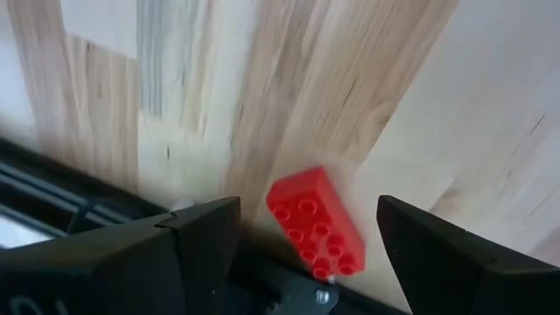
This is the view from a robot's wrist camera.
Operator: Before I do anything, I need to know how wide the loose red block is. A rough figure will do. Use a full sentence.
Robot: The breadth of the loose red block is about 4 centimeters.
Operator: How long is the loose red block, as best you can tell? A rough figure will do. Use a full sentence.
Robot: In the real world, the longest dimension of the loose red block is about 6 centimeters.
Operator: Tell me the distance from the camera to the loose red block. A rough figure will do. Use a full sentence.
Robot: In camera coordinates, the loose red block has a depth of 15 centimeters.
